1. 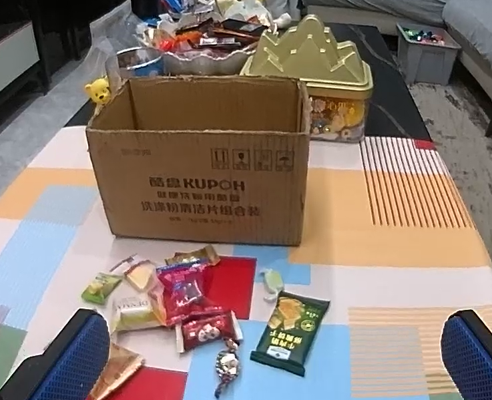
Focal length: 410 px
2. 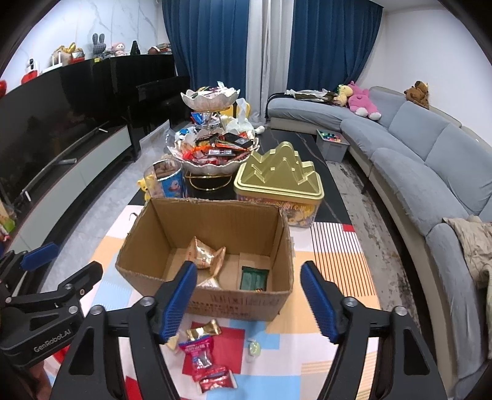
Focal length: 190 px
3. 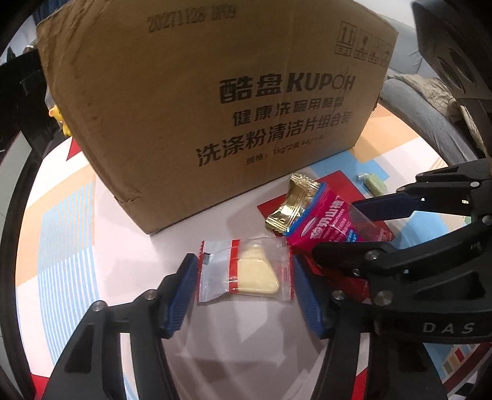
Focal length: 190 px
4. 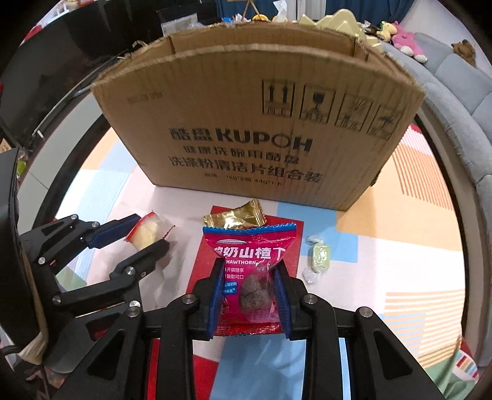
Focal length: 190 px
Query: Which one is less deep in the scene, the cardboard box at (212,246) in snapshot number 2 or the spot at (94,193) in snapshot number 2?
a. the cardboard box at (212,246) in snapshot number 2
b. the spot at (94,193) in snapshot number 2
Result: a
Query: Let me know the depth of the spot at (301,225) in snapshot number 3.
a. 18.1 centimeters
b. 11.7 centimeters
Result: b
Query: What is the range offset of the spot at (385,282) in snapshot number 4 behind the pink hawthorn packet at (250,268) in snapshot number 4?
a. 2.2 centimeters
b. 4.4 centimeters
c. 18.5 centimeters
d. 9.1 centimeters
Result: b
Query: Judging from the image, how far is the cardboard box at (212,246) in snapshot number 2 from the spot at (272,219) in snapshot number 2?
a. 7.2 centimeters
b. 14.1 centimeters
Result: b
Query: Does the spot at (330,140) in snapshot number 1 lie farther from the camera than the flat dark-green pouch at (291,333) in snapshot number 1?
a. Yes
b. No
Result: a
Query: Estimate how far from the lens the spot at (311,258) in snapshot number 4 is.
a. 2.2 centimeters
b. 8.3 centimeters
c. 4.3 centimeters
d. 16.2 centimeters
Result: d
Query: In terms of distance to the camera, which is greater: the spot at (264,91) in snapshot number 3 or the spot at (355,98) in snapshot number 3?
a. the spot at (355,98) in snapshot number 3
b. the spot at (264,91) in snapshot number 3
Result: a
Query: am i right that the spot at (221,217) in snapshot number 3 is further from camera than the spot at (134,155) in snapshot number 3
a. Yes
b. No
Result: a
